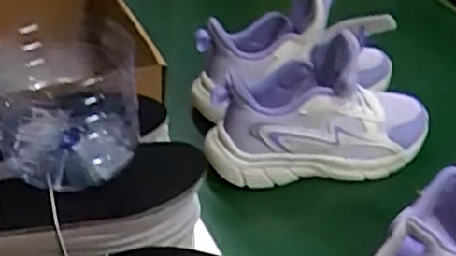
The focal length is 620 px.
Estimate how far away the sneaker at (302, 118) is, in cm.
61.2
